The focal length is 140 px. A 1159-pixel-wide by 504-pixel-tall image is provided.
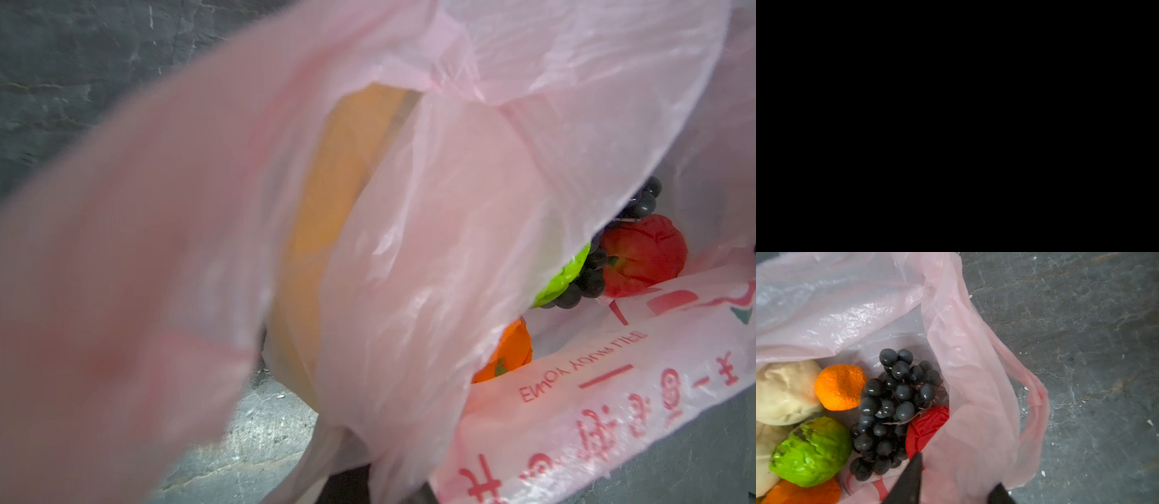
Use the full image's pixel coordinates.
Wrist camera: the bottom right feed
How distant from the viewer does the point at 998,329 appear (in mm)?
201

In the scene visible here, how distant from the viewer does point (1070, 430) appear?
0.617 ft

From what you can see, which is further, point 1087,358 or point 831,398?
point 1087,358

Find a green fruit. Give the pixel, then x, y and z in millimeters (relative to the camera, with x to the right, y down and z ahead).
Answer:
[810, 450], at (-137, 67, 140)

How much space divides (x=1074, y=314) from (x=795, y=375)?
35.8 cm

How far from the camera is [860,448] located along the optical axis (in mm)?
152

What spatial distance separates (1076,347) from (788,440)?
35.4 centimetres

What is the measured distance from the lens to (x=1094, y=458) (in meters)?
0.18

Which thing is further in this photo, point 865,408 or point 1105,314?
point 1105,314

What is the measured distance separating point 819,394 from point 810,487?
0.10 m

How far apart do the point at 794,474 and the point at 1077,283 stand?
40.4 centimetres

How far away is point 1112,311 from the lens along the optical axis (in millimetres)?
196

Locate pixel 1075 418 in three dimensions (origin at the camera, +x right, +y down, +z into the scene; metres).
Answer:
(0.170, 0.051, 0.189)

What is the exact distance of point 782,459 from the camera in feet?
0.45

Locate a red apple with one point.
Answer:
(928,426)

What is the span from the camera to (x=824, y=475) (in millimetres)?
149

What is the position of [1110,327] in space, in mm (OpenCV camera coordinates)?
(224, -66, 195)

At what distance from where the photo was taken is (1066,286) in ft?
0.66

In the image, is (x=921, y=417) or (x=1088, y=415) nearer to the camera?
(x=921, y=417)
